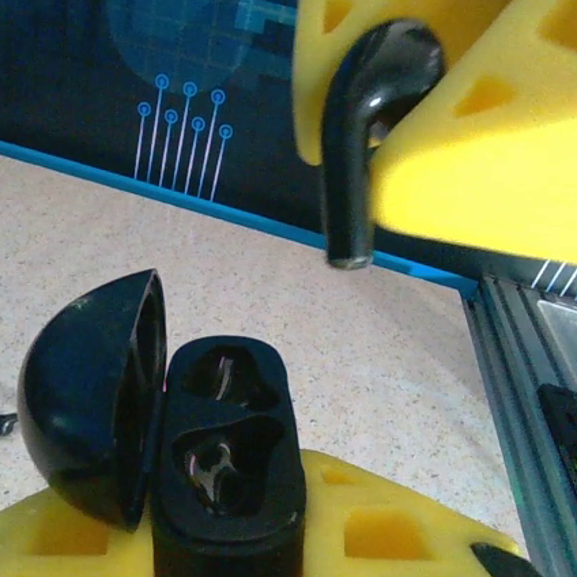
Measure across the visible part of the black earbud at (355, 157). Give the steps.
Actual size ≈ 2.8 cm
Edges: (325, 235), (410, 19)
Apparent size = √((410 − 325)² + (235 − 19)²) = 232 px
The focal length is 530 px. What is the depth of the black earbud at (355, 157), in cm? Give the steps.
Depth = focal length × actual size / apparent size = 530 × 2.8 / 232 = 6.4 cm
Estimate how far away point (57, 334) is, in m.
0.070
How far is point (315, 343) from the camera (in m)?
0.484
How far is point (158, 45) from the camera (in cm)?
63.6
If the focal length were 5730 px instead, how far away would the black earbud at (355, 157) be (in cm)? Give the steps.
Depth = focal length × actual size / apparent size = 5730 × 2.8 / 232 = 69.2 cm
